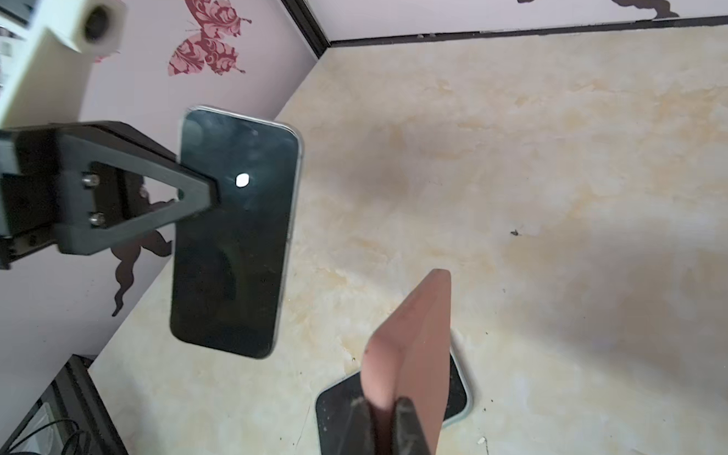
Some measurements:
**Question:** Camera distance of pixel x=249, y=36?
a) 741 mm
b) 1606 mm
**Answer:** a) 741 mm

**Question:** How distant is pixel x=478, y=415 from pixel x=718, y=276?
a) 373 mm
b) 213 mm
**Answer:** b) 213 mm

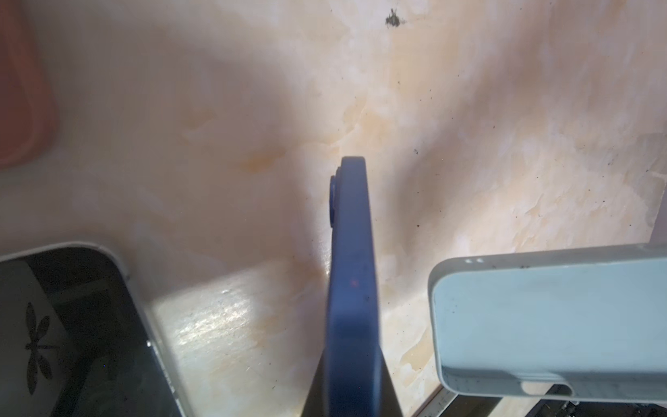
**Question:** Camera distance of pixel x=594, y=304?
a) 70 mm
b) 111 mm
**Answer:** b) 111 mm

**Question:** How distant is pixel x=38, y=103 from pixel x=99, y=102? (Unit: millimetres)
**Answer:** 12 mm.

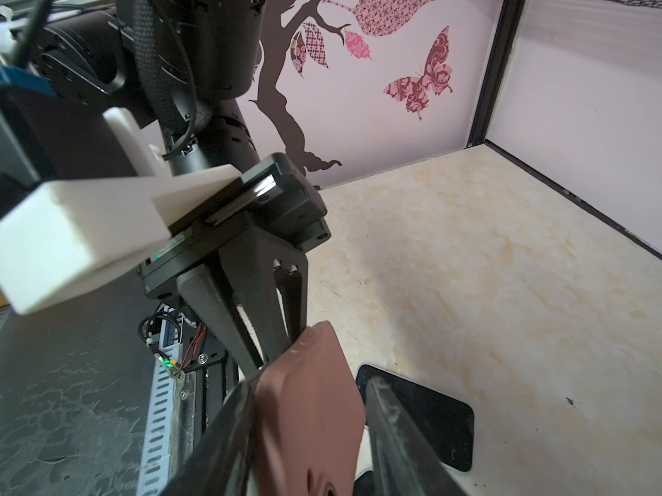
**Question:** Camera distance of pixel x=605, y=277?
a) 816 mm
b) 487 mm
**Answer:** b) 487 mm

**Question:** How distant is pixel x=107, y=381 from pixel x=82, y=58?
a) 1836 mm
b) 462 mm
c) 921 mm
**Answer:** b) 462 mm

